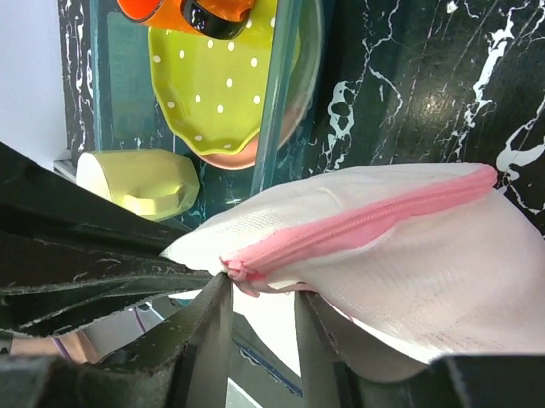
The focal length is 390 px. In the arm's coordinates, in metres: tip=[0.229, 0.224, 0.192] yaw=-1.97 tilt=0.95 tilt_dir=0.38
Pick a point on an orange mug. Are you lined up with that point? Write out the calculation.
Orange mug: at (185, 17)
Going straight down, the gripper lands at: (439, 217)
Offset right in the picture ≈ -0.142 m
Offset up in the picture ≈ 0.134 m
Picture right, in the arm's axes = (cos(yaw), sin(yaw)) = (cos(-1.97), sin(-1.97)) = (-0.389, -0.921)
Picture up, in the arm's axes = (-sin(yaw), cos(yaw)) = (0.921, -0.389)
Move = offset right * picture right + offset up * picture up = -0.142 * (-0.389, -0.921) + 0.134 * (0.921, -0.389) = (0.179, 0.079) m
Target = tip + move = (0.229, 0.224) + (0.179, 0.079) = (0.408, 0.303) m
Length of the move = sqrt(0.179^2 + 0.079^2) = 0.196 m
Lined up (within 0.02 m)? 0.196 >= 0.02, so no
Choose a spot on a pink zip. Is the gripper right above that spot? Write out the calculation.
Pink zip: at (350, 229)
Going straight down, the gripper lands at: (439, 217)
Offset right in the picture ≈ 0.034 m, ignoring height (the point only appears left of the landing spot because of the viewpoint)
Offset up in the picture ≈ 0.026 m, ignoring height (the point only appears below the landing spot because of the viewpoint)
Picture right, in the arm's axes = (cos(yaw), sin(yaw)) = (cos(-1.97), sin(-1.97)) = (-0.389, -0.921)
Picture up, in the arm's axes = (-sin(yaw), cos(yaw)) = (0.921, -0.389)
Move = offset right * picture right + offset up * picture up = 0.034 * (-0.389, -0.921) + 0.026 * (0.921, -0.389) = (0.011, -0.041) m
Target = tip + move = (0.229, 0.224) + (0.011, -0.041) = (0.240, 0.183) m
Length of the move = sqrt(0.011^2 + (-0.041)^2) = 0.042 m
Lined up (within 0.02 m)? 0.042 >= 0.02, so no
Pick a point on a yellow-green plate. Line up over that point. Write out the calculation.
Yellow-green plate: at (210, 82)
Going straight down, the gripper lands at: (439, 217)
Offset right in the picture ≈ -0.211 m
Offset up in the picture ≈ 0.105 m
Picture right, in the arm's axes = (cos(yaw), sin(yaw)) = (cos(-1.97), sin(-1.97)) = (-0.389, -0.921)
Picture up, in the arm's axes = (-sin(yaw), cos(yaw)) = (0.921, -0.389)
Move = offset right * picture right + offset up * picture up = -0.211 * (-0.389, -0.921) + 0.105 * (0.921, -0.389) = (0.179, 0.153) m
Target = tip + move = (0.229, 0.224) + (0.179, 0.153) = (0.408, 0.377) m
Length of the move = sqrt(0.179^2 + 0.153^2) = 0.235 m
Already lined up (within 0.02 m)? 0.235 >= 0.02, so no
